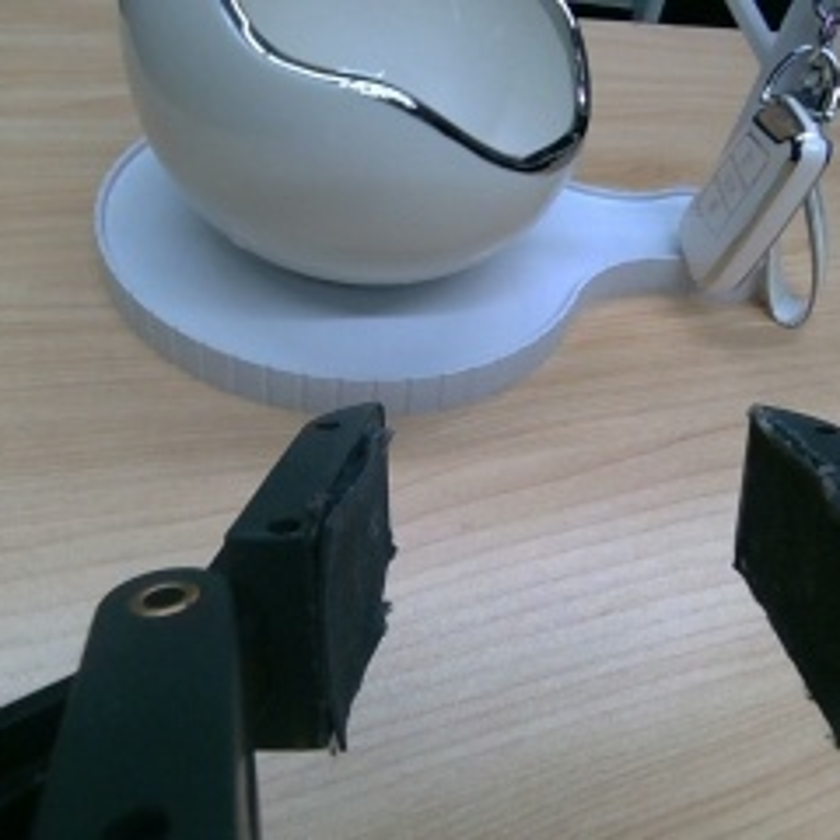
**Question:** What's the z-distance of the white bowl from the camera?
**Answer:** About 18 cm.

**Question:** How far from the camera would you say the fob is?
**Answer:** About 25 cm.

**Question:** Whats the length of the fob
**Answer:** About 7 cm.

